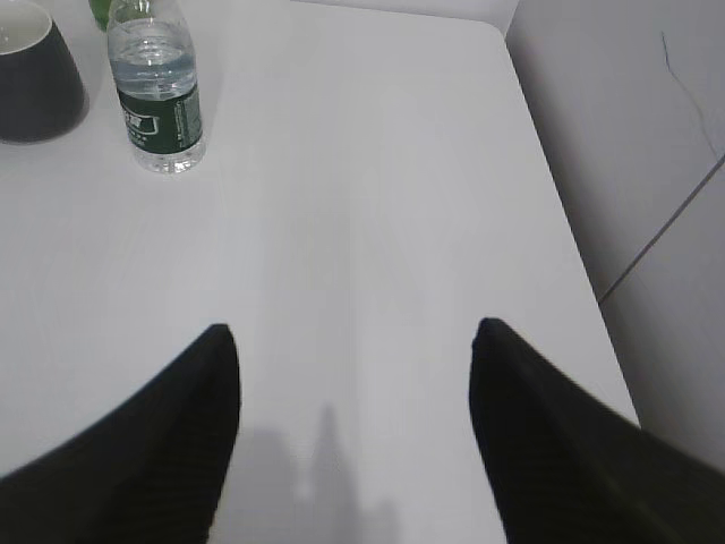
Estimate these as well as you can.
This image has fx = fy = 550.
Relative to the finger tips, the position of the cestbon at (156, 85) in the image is higher.
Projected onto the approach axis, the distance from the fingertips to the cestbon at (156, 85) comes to 0.29 m.
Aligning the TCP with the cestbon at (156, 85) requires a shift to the left.
